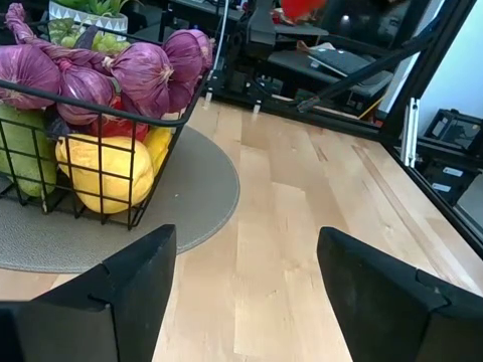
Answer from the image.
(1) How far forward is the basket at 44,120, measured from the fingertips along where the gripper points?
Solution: Still 7.5in.
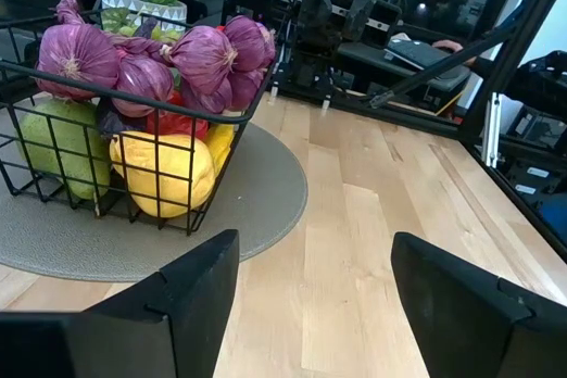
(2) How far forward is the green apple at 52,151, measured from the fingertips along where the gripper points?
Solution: Still 7.2in.
